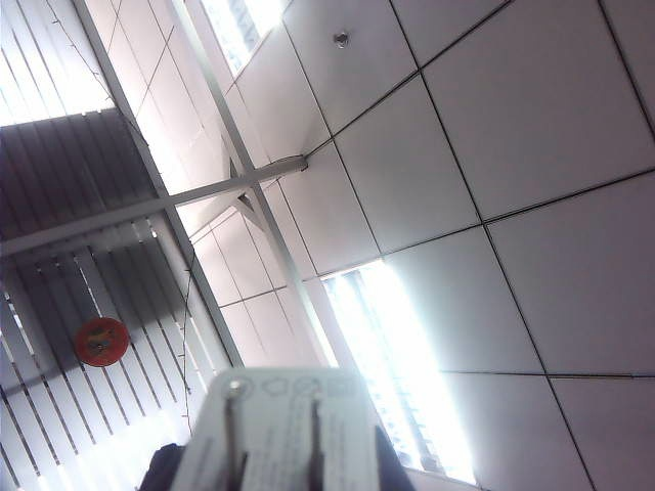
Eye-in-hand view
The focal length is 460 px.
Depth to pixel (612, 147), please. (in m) 1.25 m.
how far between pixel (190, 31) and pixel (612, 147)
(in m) 1.94 m.
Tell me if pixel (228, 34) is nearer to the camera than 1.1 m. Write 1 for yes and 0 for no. 0
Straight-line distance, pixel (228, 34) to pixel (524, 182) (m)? 1.85 m.
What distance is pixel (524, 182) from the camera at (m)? 1.49 m.
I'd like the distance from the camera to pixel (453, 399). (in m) 2.13 m.
